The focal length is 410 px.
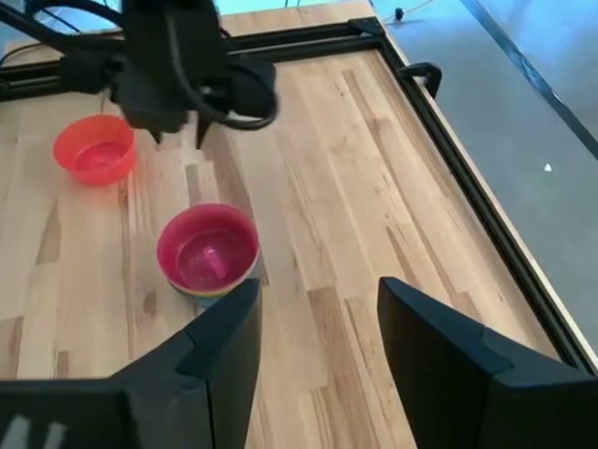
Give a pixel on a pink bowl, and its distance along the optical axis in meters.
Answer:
(207, 247), 0.517 meters

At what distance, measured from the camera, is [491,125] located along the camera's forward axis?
6.826 ft

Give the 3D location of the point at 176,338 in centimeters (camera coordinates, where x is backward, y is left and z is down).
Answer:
(-7.1, 2.2, 2.0)

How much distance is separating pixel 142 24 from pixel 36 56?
0.625 m

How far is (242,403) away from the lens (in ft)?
0.265

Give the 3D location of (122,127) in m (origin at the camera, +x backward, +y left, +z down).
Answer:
(-0.644, 0.285, -0.156)

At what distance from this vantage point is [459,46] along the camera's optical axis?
2452 millimetres

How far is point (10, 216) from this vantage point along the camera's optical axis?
577 millimetres

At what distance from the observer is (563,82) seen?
7.522 feet

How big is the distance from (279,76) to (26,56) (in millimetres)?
492

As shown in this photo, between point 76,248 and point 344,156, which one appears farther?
point 344,156

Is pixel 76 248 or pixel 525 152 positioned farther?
pixel 525 152

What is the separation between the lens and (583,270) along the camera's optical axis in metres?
1.633

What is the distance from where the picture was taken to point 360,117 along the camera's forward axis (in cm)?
72.0

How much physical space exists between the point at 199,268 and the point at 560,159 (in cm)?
204.0

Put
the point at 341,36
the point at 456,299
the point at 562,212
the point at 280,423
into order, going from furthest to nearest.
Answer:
the point at 562,212, the point at 341,36, the point at 456,299, the point at 280,423

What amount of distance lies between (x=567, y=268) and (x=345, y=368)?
1.533 meters

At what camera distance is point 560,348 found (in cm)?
50.5
